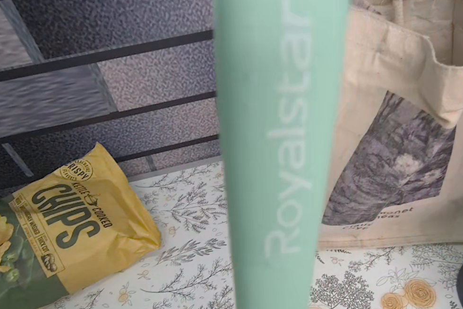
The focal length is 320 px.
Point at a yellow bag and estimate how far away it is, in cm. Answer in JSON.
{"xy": [32, 244], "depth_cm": 40.8}
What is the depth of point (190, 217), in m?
0.528
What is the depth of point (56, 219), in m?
0.430
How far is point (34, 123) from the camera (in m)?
0.509
